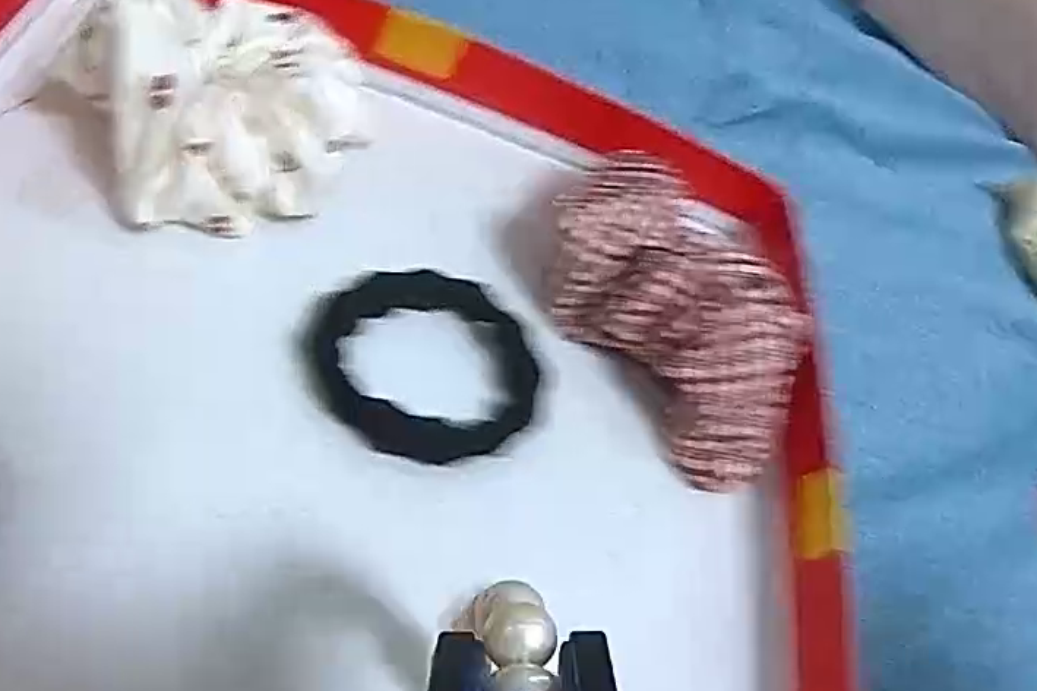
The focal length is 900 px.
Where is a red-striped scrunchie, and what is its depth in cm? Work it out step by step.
Pixel: (679, 312)
Endpoints: (571, 179), (783, 432)
Size in the image = √((783 − 571)² + (432 − 179)²) = 330 px
True size ≈ 9.2 cm
Distance from the camera = focal length × true size / size in the image = 900 × 9.2 / 330 = 25.1 cm
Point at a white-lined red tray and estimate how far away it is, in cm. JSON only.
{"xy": [825, 619], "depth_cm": 21.6}
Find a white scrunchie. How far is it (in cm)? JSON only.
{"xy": [211, 107], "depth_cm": 19.8}
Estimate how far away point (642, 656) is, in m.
0.208
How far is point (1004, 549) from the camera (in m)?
0.305
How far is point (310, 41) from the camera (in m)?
0.228
